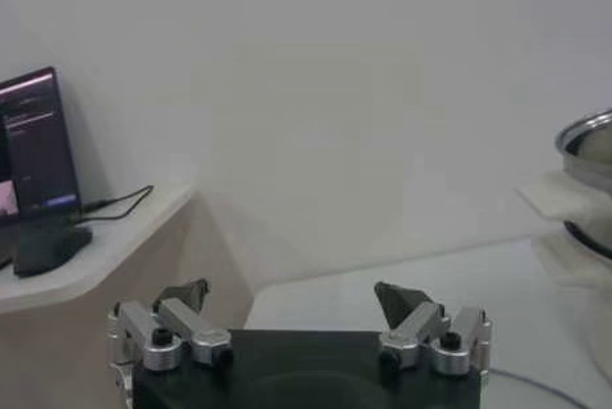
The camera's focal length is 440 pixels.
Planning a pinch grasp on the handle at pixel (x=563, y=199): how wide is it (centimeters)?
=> about 6.2 cm
